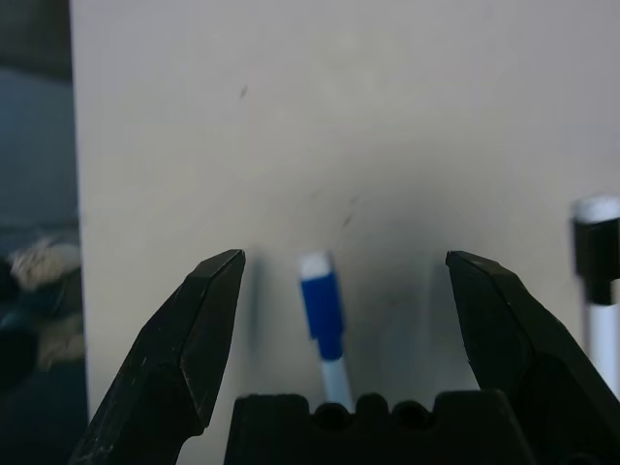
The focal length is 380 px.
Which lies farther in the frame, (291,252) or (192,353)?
(291,252)

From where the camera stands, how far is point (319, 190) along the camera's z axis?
13.6 cm

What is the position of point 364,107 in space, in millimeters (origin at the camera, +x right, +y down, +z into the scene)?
(20, -43, 132)

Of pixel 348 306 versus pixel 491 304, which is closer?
pixel 491 304

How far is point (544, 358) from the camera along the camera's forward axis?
0.074 m

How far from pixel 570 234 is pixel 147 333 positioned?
14.9 cm

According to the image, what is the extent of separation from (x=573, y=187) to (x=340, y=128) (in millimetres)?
90

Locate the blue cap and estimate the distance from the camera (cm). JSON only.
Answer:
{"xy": [319, 302], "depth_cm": 14.3}

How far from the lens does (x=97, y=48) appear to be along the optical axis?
0.406 ft

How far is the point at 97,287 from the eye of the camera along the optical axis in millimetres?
138

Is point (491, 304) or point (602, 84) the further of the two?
point (602, 84)

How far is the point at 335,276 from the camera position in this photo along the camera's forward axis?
142 mm

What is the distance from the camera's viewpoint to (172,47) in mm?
125

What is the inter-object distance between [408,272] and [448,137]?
2.01 inches

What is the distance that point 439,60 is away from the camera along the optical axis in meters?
0.130

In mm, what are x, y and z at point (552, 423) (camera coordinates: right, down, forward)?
(47, 37, 72)

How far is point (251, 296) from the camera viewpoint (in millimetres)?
142

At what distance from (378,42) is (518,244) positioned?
9.0cm
